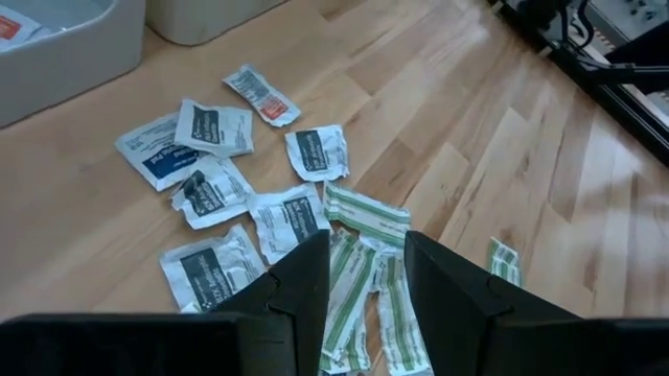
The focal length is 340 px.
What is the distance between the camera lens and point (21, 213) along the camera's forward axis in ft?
0.608

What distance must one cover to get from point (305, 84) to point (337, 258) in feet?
0.543

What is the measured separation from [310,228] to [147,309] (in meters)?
0.114

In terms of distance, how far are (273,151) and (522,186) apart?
0.286 metres

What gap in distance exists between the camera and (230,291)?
20.9cm

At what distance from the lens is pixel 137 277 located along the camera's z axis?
19.5cm

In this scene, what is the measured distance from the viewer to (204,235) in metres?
0.219

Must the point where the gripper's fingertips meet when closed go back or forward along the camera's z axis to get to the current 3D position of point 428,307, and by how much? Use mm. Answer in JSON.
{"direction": "back", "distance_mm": 26}

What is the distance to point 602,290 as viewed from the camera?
363 millimetres

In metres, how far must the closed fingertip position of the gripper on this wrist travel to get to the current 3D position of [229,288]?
0.133

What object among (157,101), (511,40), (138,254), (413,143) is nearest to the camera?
(138,254)

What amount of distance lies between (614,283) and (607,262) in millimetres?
24

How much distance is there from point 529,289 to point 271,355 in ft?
1.120

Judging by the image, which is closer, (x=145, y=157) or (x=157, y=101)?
(x=145, y=157)

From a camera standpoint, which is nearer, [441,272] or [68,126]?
[441,272]

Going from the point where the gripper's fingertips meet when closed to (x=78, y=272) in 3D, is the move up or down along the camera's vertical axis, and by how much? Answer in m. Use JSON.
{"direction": "down", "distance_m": 0.026}

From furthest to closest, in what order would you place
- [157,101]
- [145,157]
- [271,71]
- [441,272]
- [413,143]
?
[413,143] → [271,71] → [157,101] → [145,157] → [441,272]

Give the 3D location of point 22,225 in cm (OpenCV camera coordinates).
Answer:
(-17.2, 1.8, 18.3)

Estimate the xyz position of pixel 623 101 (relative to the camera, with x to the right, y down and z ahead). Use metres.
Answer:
(0.478, -0.149, 0.558)

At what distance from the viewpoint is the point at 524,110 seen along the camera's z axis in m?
0.458

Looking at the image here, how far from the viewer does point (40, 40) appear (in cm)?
17.3

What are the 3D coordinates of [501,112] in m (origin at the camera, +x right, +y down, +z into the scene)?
(0.210, -0.101, 0.431)

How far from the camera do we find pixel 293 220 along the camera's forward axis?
24.8 cm

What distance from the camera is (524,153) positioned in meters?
0.413

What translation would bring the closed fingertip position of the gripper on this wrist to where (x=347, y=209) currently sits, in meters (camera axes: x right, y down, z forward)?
(-0.002, -0.005, 0.163)

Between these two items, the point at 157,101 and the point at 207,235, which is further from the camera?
the point at 157,101

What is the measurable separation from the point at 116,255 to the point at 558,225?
16.61 inches
